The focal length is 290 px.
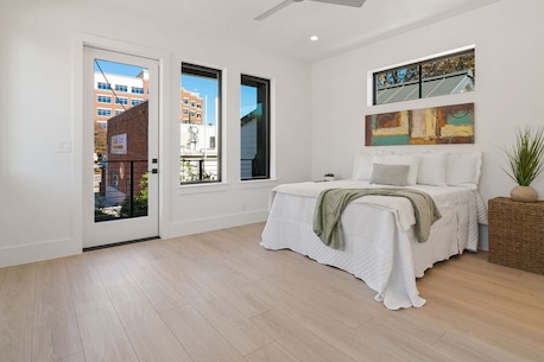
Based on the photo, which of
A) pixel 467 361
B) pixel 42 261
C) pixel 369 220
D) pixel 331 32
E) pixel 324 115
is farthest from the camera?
pixel 324 115

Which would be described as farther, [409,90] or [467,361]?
[409,90]

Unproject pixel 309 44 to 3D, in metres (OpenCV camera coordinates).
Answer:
(0.59, -2.16, 4.44)

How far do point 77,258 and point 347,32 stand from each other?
4.33 metres

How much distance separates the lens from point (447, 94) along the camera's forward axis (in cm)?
369

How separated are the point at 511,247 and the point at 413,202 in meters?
1.23

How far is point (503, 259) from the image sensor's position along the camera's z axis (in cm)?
296

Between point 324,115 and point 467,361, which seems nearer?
point 467,361

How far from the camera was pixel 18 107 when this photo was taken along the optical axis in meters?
2.88

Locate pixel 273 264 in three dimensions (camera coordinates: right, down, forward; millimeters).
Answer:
(20, 817, 3055)

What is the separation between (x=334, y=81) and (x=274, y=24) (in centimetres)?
171

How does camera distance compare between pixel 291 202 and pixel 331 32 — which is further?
pixel 331 32

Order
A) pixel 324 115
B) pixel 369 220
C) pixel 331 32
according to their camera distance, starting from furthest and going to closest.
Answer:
pixel 324 115 → pixel 331 32 → pixel 369 220

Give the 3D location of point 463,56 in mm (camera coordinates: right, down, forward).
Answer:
(2400, -1571, 3539)

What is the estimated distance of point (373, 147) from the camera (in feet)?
14.7

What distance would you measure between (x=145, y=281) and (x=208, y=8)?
3009mm

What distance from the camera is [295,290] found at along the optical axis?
250 cm

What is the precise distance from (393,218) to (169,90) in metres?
3.07

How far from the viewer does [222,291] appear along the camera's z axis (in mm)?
2473

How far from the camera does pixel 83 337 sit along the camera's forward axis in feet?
6.17

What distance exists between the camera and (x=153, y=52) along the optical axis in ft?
11.8

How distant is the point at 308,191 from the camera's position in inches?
125

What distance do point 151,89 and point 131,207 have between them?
59.8 inches
